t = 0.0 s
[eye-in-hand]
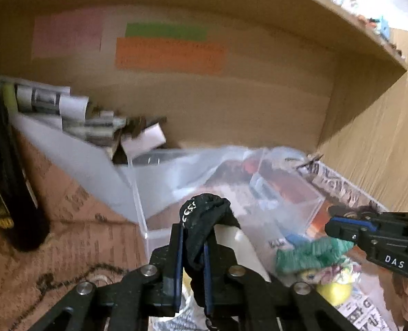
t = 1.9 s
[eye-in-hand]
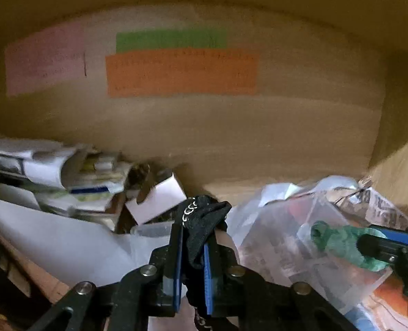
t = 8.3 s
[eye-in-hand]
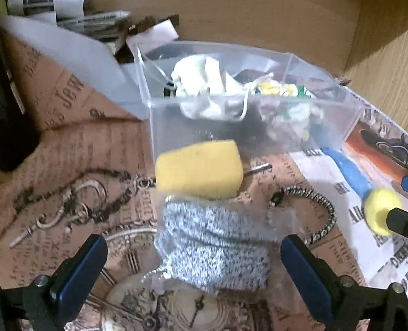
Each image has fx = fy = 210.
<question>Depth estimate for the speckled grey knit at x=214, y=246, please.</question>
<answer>11.1 centimeters</answer>
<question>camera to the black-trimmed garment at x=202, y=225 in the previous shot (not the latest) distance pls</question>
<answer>11.2 centimeters</answer>
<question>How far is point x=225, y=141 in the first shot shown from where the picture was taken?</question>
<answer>47.0 centimeters</answer>
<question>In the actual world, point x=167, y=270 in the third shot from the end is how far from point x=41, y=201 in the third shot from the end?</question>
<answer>26.2 centimeters</answer>
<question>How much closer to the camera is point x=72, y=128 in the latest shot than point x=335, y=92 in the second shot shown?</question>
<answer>9.9 centimeters</answer>
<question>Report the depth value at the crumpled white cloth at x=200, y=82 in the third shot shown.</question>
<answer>17.5 centimeters</answer>
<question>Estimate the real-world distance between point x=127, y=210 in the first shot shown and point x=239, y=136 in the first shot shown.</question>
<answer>29.8 centimeters</answer>
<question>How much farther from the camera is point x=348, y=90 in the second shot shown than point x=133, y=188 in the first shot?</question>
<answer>7.5 centimeters</answer>
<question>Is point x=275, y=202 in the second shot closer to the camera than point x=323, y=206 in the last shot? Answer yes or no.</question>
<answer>no</answer>
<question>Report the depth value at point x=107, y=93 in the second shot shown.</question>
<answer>25.0 centimeters</answer>
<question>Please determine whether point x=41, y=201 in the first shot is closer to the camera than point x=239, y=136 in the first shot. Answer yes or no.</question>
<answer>yes</answer>
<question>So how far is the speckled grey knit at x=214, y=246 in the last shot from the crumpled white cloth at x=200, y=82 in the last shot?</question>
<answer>13.5 centimeters</answer>
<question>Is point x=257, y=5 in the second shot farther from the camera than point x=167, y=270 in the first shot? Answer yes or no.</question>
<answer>yes</answer>
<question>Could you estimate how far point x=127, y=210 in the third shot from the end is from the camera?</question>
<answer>28.5 centimeters</answer>
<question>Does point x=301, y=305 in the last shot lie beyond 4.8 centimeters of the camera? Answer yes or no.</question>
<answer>yes</answer>
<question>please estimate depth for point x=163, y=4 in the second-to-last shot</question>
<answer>20.6 centimeters</answer>
